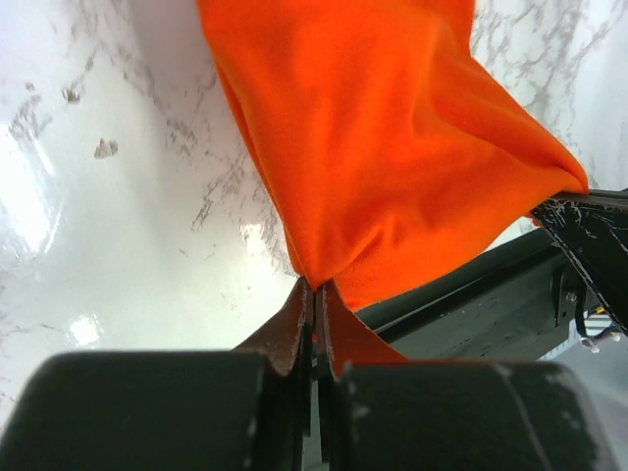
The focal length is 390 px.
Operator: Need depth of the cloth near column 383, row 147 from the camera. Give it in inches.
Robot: Roughly 6.8 in from the viewpoint.
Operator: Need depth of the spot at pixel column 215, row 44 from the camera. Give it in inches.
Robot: Roughly 6.4 in from the viewpoint.
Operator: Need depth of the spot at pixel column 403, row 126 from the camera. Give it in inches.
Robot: Roughly 7.0 in from the viewpoint.
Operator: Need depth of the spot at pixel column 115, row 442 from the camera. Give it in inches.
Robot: Roughly 1.2 in from the viewpoint.
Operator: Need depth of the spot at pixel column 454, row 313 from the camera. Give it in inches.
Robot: Roughly 12.8 in from the viewpoint.
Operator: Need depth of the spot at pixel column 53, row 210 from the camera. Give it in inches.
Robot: Roughly 6.8 in from the viewpoint.
